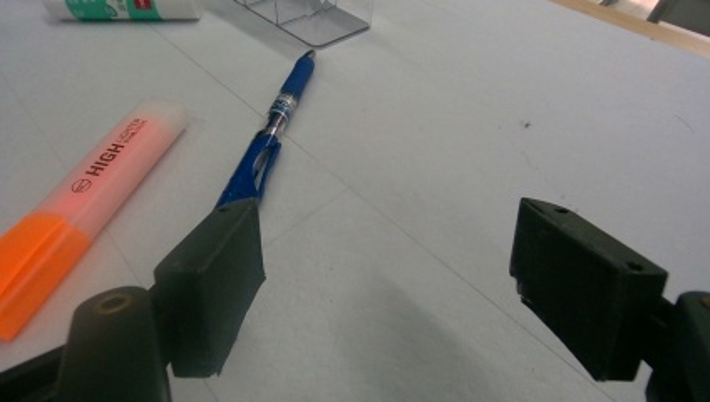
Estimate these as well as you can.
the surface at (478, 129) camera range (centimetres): 20.7
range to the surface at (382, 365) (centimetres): 12.3
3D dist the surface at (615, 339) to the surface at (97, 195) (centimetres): 17.3
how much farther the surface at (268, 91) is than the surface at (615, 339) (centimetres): 15.0
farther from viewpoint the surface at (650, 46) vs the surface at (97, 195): surface at (650, 46)
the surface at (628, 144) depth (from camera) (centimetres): 20.8
